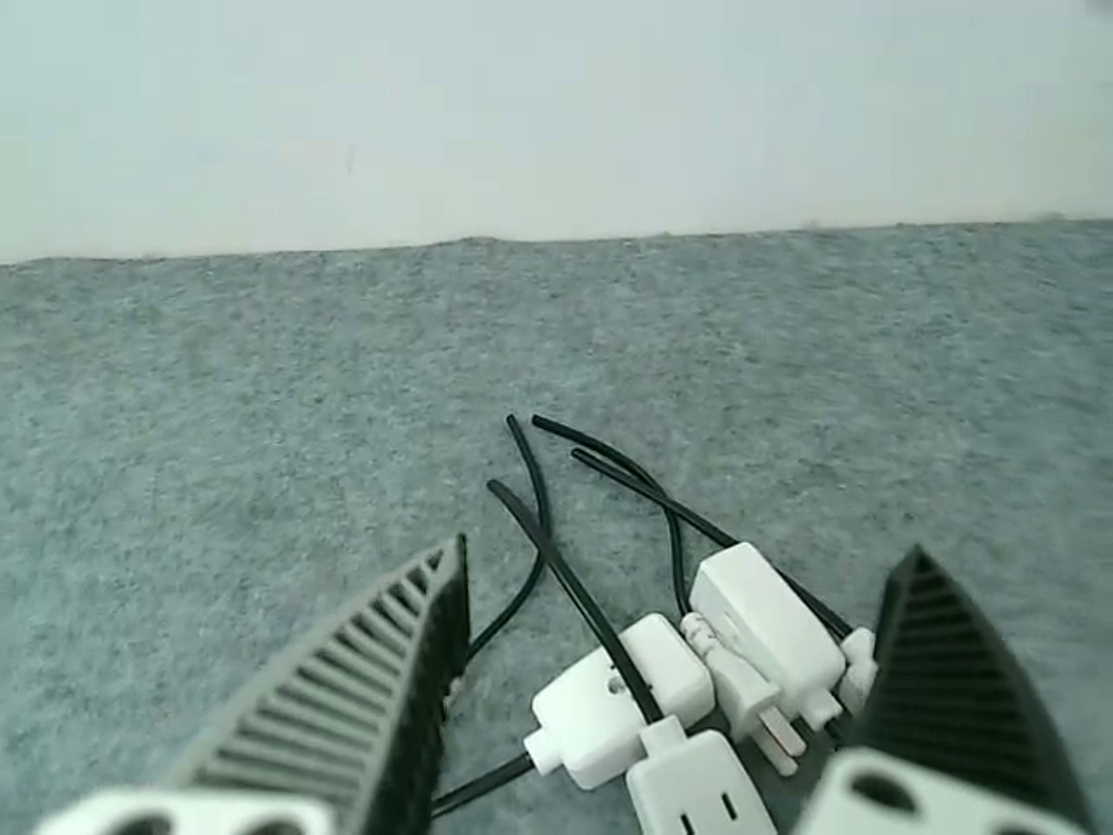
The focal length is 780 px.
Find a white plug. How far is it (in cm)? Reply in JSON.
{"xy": [766, 635], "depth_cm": 21.3}
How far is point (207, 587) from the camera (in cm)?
27.1
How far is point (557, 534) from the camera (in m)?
0.269
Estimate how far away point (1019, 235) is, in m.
0.341
